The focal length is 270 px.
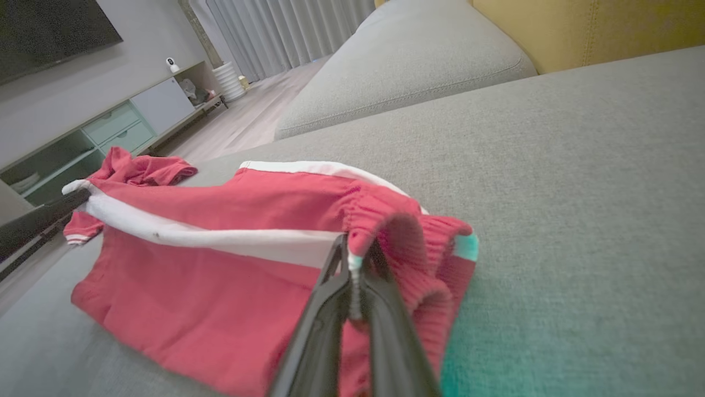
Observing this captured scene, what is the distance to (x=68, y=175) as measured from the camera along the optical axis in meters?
1.707

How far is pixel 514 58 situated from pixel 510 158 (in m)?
0.413

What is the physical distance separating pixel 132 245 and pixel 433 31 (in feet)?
2.582

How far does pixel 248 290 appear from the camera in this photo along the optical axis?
154 millimetres

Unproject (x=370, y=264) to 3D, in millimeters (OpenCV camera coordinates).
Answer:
(6, 14, 87)

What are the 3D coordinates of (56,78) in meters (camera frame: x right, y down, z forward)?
(-2.147, -1.027, 1.831)

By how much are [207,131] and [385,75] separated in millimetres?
2395

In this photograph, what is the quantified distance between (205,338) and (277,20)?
4070 millimetres

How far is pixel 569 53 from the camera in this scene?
407mm

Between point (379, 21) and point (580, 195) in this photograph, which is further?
point (379, 21)

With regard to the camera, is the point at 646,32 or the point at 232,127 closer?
the point at 646,32

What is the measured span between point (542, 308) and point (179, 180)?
1.622 feet

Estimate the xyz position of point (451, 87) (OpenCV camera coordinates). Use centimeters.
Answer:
(17.7, -23.7, 48.2)

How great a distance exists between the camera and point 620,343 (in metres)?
0.101

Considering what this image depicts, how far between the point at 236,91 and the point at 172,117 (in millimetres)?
1090

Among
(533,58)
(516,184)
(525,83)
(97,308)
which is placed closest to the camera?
(516,184)

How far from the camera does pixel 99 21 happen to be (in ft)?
6.708

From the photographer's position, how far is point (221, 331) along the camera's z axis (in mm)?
154

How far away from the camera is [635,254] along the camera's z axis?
4.74 inches

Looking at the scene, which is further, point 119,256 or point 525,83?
point 525,83

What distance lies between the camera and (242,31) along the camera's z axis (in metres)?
3.401

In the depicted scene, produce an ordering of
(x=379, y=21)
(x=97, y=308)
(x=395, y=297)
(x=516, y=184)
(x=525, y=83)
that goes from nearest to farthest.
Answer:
(x=395, y=297), (x=516, y=184), (x=97, y=308), (x=525, y=83), (x=379, y=21)

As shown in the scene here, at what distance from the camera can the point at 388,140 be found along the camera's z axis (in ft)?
0.908
